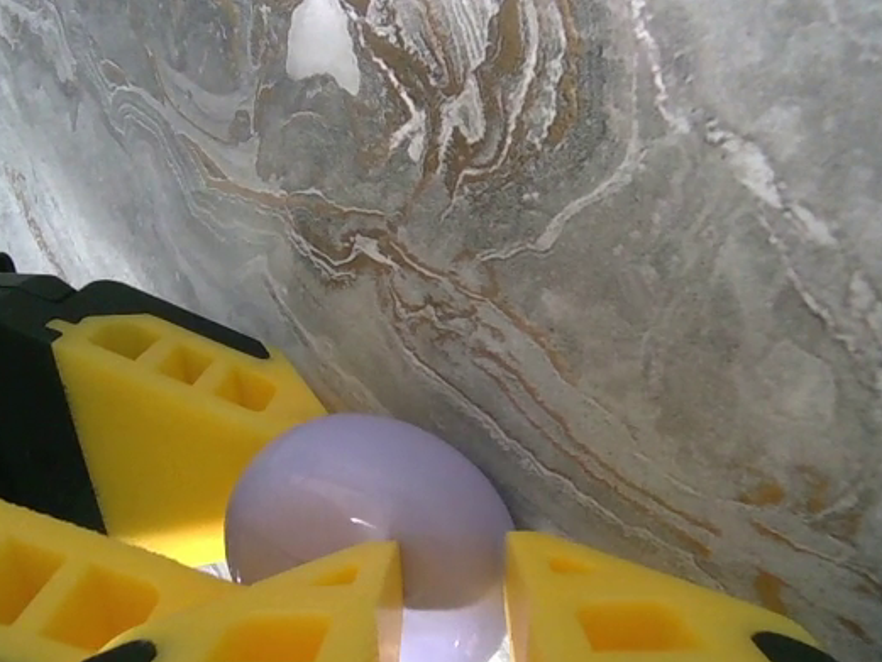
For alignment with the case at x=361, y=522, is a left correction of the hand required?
Yes.
